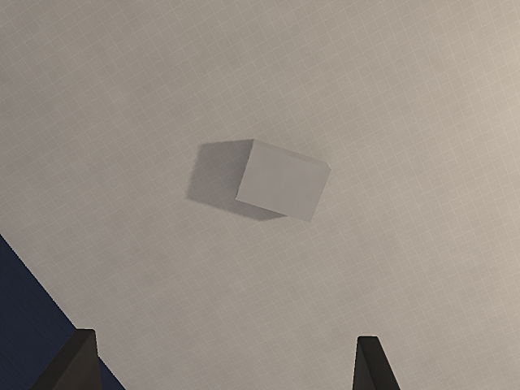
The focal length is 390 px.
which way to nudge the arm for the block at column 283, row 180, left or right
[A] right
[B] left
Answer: A
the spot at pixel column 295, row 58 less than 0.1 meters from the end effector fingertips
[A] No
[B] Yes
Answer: A
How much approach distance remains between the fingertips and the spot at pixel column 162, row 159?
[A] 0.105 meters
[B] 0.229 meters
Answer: B
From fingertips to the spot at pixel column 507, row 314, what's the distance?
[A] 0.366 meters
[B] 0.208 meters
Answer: A
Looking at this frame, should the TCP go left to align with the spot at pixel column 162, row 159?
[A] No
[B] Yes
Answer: B
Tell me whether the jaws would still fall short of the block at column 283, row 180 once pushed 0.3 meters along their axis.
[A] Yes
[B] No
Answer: B
